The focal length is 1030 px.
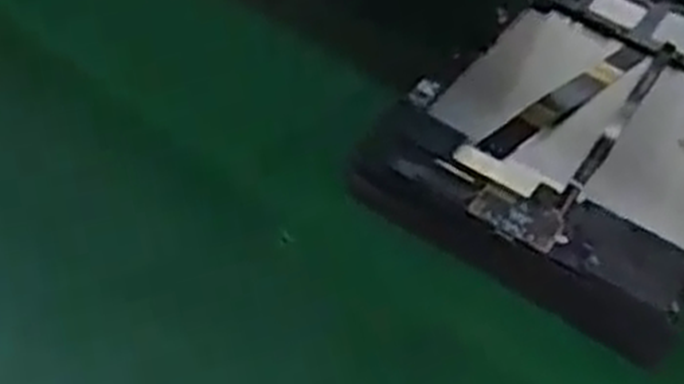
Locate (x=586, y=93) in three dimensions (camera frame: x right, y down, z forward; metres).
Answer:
(0.122, -0.049, 0.513)

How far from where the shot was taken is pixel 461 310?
1.396 feet

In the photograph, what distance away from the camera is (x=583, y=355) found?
41.6 cm

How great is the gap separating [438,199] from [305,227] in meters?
0.06

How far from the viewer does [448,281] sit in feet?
1.42

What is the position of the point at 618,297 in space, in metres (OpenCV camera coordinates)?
(0.111, 0.042, 0.416)

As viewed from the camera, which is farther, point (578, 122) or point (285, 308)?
point (578, 122)

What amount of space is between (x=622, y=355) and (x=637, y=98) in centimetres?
15.3

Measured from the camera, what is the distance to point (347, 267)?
1.438 feet

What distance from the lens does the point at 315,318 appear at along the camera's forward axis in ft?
1.40

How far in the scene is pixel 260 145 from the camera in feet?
1.67

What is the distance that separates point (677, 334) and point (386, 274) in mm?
119

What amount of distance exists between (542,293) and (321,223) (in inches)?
3.83

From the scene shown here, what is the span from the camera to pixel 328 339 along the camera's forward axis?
1.393 feet

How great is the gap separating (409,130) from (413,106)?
16 millimetres

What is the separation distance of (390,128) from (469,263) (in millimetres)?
77

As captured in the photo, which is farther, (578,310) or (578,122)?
(578,122)

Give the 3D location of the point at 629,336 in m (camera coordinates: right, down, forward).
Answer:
(0.115, 0.058, 0.416)

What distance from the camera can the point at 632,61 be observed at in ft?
1.76

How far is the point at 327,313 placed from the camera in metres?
0.43
